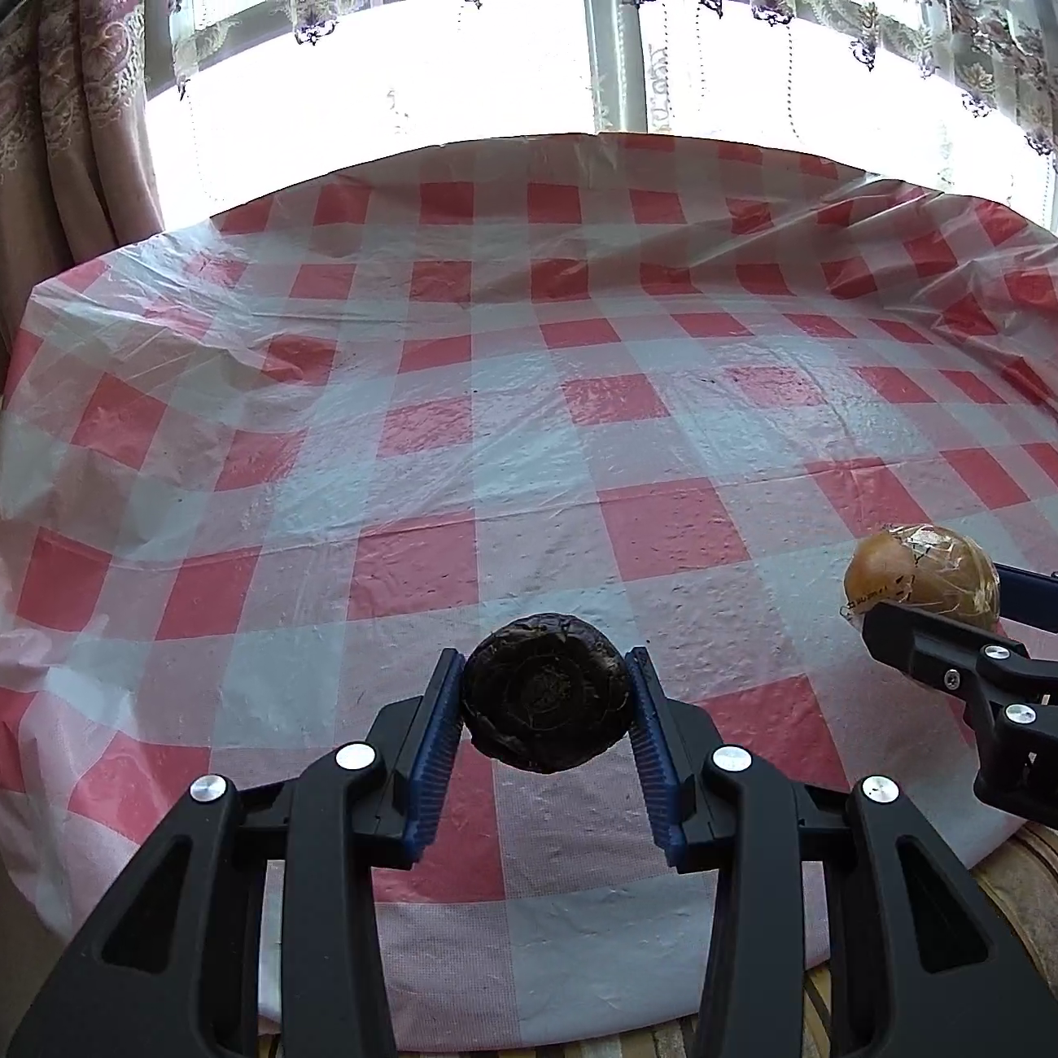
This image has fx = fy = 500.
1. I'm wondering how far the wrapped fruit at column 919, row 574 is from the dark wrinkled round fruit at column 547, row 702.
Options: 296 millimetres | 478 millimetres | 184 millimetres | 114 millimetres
114 millimetres
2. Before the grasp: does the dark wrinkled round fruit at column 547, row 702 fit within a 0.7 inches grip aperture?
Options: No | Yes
No
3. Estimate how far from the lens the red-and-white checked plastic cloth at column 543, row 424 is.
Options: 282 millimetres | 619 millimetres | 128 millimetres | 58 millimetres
282 millimetres
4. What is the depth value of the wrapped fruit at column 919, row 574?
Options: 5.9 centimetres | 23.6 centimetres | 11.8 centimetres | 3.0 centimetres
11.8 centimetres
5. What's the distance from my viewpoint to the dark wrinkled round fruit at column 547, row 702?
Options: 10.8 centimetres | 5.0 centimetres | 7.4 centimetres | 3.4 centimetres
10.8 centimetres
